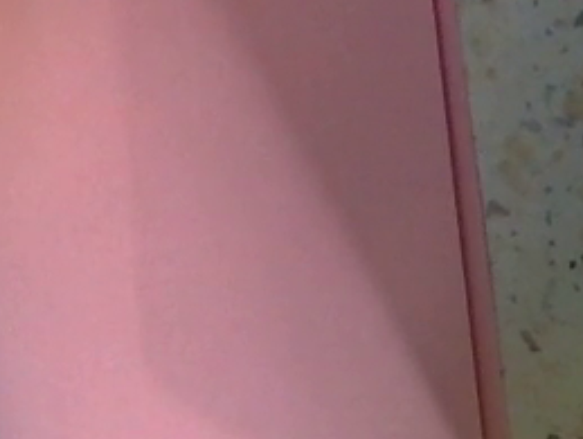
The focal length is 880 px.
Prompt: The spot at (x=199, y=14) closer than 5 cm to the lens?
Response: No.

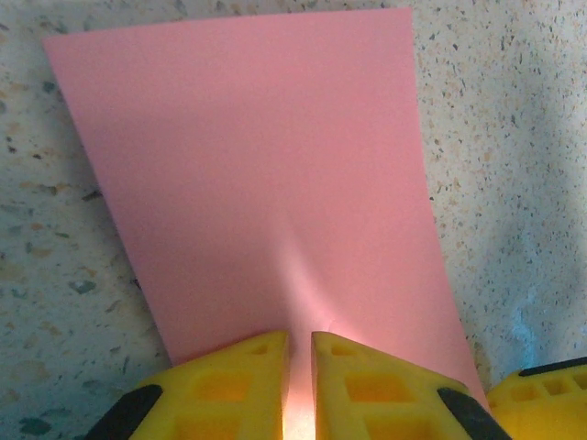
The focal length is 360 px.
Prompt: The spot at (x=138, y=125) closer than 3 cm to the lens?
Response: No.

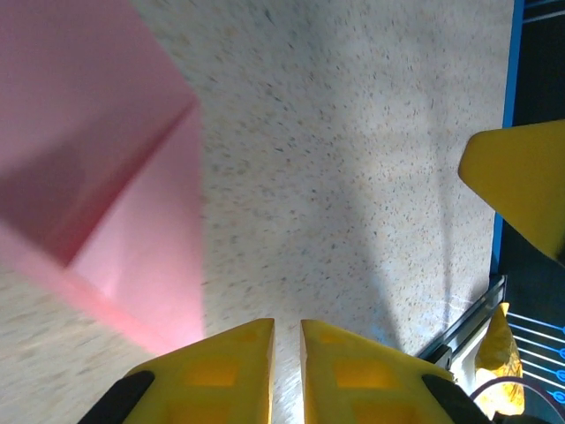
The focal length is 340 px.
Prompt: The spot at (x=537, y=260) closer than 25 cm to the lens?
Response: No.

